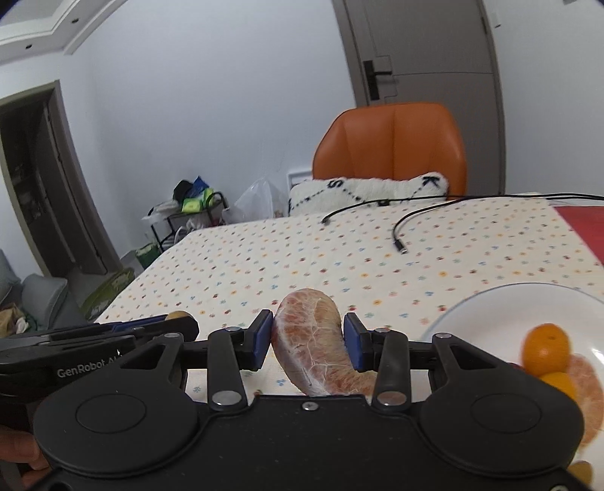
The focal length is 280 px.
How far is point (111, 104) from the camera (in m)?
1.671
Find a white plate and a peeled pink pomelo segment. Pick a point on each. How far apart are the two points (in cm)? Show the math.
White plate: at (495, 319), depth ≈ 18.1 cm
Peeled pink pomelo segment: at (307, 340), depth ≈ 11.7 cm
Difference in the image plane ≈ 14.7 cm
Depth difference = 18.1 - 11.7 = 6.4 cm
Distance = sqrt(difference in the image plane^2 + depth difference^2) = sqrt(14.7^2 + 6.4^2) = 16.0 cm
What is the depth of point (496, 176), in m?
1.429
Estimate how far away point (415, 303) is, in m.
0.258
